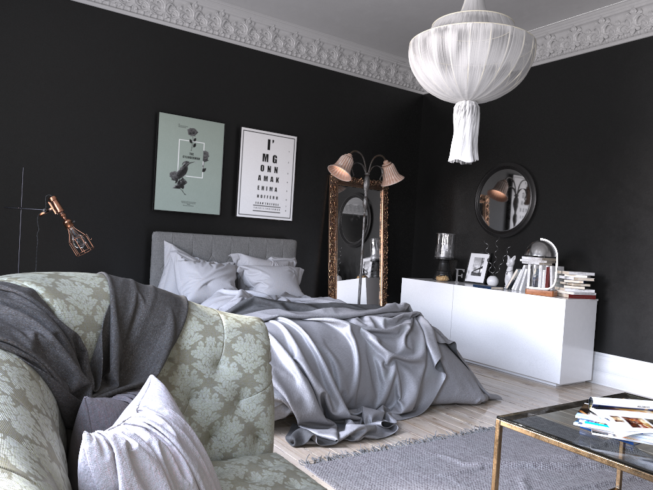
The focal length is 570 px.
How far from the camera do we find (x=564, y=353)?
5559 mm

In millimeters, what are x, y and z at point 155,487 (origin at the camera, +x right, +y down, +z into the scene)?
(-365, 496, 1211)

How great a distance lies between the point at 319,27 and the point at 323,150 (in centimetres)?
148

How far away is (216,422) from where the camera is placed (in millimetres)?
2227

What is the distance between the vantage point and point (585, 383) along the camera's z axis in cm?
588

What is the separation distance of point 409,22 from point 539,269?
3198 millimetres

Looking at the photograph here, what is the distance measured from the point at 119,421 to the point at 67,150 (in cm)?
497

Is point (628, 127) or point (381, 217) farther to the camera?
point (381, 217)

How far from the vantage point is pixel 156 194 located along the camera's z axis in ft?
20.1

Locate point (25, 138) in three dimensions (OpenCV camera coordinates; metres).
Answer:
(-2.89, -1.14, 5.44)

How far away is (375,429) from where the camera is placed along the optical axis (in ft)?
12.7

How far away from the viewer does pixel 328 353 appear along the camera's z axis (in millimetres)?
4162

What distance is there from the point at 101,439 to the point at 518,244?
629 centimetres

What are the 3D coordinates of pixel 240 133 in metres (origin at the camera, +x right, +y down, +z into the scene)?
(-1.01, -1.44, 6.61)

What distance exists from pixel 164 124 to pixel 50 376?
5.09m

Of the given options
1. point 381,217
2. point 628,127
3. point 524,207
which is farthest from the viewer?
point 381,217

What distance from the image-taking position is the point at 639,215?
221 inches

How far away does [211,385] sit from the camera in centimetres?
222

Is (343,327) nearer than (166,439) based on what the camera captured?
No

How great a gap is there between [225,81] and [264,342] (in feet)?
15.9

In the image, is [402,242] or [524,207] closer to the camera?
[524,207]

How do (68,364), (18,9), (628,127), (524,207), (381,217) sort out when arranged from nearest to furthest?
(68,364) → (18,9) → (628,127) → (524,207) → (381,217)

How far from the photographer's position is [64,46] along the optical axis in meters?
5.58
